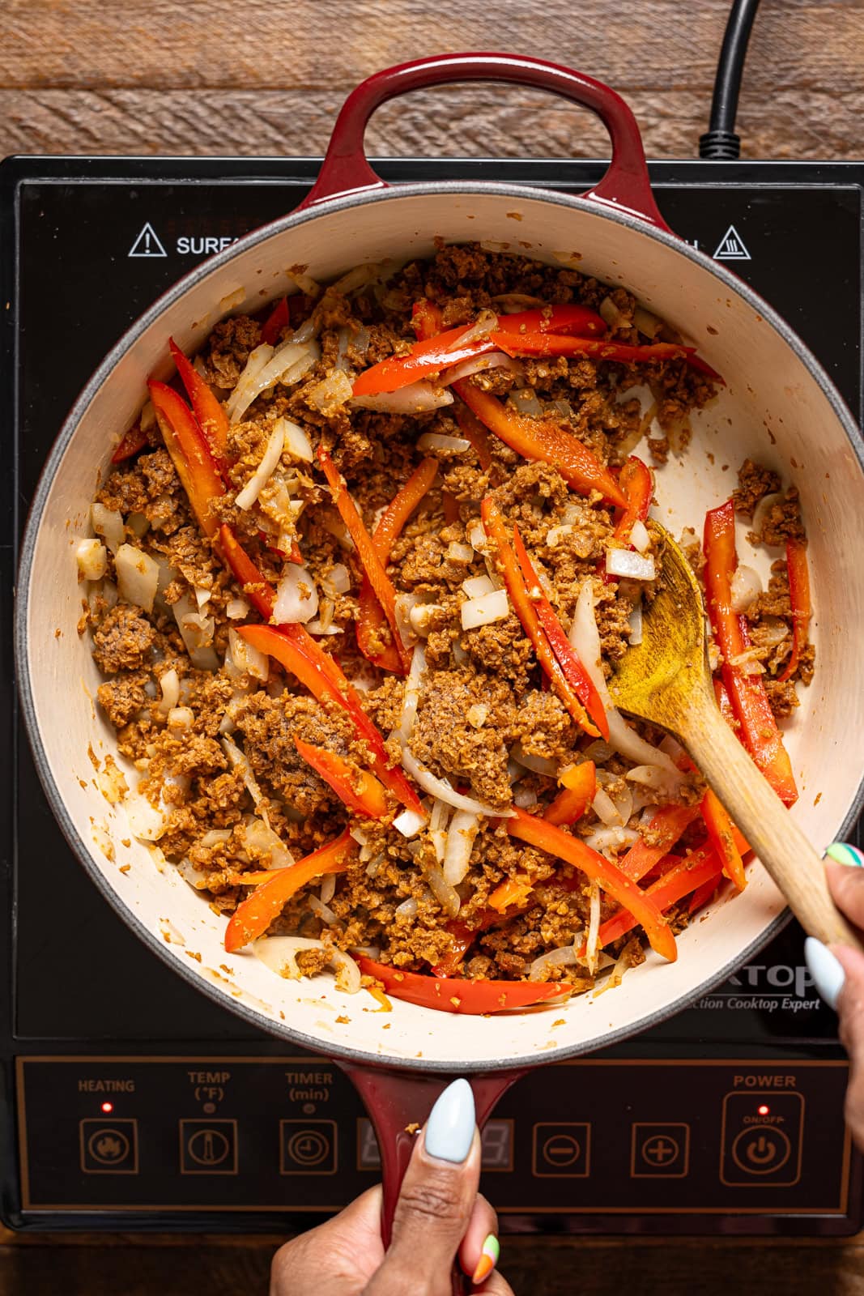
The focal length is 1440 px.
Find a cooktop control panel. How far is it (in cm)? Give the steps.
Location: (524, 1140)
Edge pixels: (25, 1134), (848, 1140)
Span in pixels = sqrt((848 - 25)**2 + (1140 - 1134)**2) = 823 px
Real span ~ 28.2 cm
Depth = focal length * real span / span in pixels = 1440 * 28.2 / 823 = 49.3 cm
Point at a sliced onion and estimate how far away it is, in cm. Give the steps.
Location: (446, 788)
Edge pixels: (402, 762), (511, 818)
Span in pixels = sqrt((511 - 402)**2 + (818 - 762)**2) = 123 px
Real span ~ 3.8 cm
Depth = focal length * real span / span in pixels = 1440 * 3.8 / 123 = 44.5 cm
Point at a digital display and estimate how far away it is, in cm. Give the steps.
Location: (488, 1140)
Edge pixels: (358, 1146), (512, 1146)
Span in pixels = 512 - 358 = 154 px
Real span ~ 5.3 cm
Depth = focal length * real span / span in pixels = 1440 * 5.3 / 154 = 49.6 cm
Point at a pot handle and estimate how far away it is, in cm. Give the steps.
Location: (490, 68)
Edge pixels: (337, 117), (640, 138)
Span in pixels = sqrt((640 - 337)**2 + (138 - 117)**2) = 304 px
Real span ~ 8.8 cm
Depth = focal length * real span / span in pixels = 1440 * 8.8 / 304 = 41.7 cm
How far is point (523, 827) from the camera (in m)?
0.459
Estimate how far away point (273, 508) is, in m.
0.446
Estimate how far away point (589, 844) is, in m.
0.466
